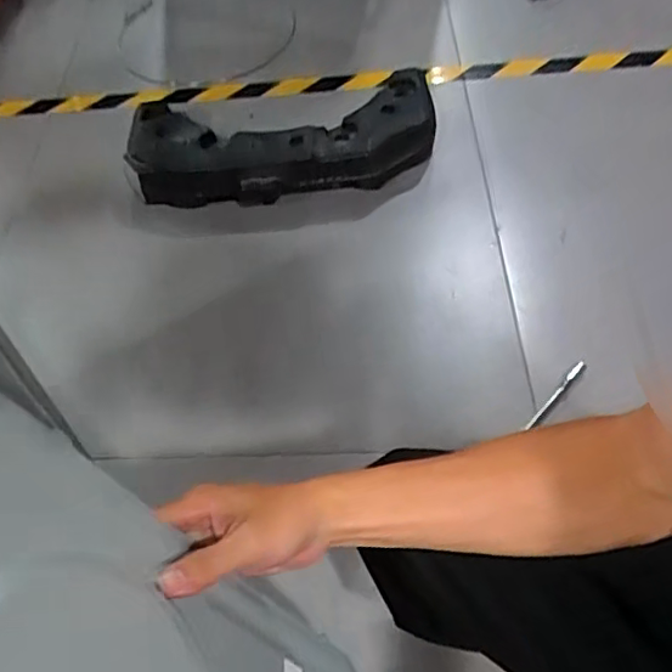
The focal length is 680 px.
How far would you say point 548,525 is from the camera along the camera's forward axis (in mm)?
412

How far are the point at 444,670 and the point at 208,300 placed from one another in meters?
0.629

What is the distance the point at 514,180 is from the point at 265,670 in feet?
2.993

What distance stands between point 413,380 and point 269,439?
0.212 m

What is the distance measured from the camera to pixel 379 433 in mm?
881

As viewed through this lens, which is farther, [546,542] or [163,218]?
[163,218]

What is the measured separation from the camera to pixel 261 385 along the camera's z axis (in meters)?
0.915

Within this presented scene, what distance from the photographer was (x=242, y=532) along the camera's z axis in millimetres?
386

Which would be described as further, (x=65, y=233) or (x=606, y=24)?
(x=606, y=24)

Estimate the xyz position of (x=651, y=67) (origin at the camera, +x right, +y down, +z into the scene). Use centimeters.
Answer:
(54.4, -46.4, 125.3)

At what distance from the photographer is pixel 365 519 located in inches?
16.35

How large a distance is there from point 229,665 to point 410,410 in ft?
1.757

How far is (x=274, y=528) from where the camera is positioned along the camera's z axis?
0.391 m

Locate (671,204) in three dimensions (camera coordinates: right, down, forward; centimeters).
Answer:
(55.5, -21.7, 119.8)

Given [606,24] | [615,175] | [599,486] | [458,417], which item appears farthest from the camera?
[606,24]

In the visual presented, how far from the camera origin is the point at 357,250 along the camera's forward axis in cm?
107.0

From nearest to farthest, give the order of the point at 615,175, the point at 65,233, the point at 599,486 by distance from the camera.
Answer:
the point at 599,486, the point at 65,233, the point at 615,175

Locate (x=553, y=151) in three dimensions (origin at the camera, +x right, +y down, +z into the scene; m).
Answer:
(0.360, -0.307, 1.188)

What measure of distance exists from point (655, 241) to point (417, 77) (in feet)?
1.564

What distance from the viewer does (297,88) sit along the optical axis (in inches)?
51.96

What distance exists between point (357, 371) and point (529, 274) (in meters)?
0.313

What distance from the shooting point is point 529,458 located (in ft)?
1.390

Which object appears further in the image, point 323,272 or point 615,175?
point 615,175
